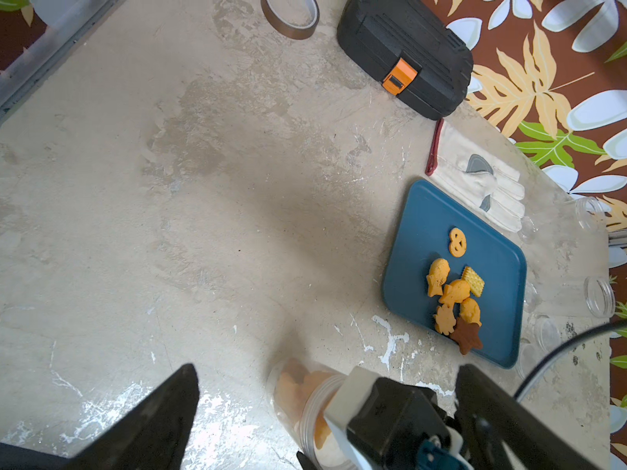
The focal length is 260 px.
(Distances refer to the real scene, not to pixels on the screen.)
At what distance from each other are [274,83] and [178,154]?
16.9 centimetres

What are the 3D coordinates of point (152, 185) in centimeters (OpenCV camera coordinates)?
(-18.2, -5.3, 30.9)

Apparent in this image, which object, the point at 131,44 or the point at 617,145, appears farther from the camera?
the point at 617,145

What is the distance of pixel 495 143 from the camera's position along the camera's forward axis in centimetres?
55.9

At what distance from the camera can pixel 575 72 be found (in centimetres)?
44.2

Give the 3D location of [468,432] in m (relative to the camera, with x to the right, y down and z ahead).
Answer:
(0.051, 0.061, 0.085)

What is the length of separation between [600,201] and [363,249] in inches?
28.50

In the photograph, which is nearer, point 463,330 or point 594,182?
point 463,330

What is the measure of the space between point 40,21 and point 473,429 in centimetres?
52.9

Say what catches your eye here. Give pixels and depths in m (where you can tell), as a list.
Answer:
- clear jar (299, 390)
- tray (417, 228): 0.432 m

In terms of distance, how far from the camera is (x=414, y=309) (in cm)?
40.1

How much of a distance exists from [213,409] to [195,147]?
0.932 feet

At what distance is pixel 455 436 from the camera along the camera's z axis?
15.8 centimetres

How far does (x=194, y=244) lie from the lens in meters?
0.314

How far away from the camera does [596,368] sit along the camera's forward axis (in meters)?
0.554

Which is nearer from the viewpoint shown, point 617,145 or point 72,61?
point 72,61

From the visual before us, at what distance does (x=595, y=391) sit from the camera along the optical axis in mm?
539

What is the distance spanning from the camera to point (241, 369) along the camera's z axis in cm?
30.9
